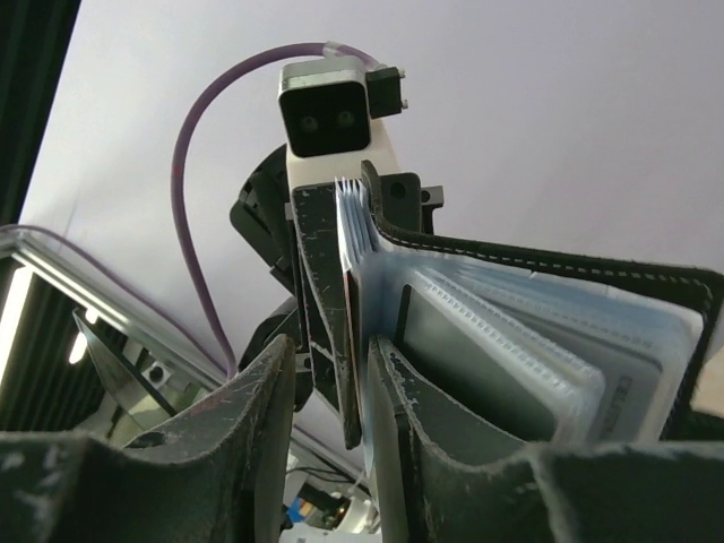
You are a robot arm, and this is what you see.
Between pixel [429, 447] and pixel [85, 412], the one that lies farther from the camera is pixel [85, 412].
From where the picture was taken, pixel [28, 398] is about 343.0 centimetres away.
Pixel [691, 361] sits 10.5 centimetres from the camera.
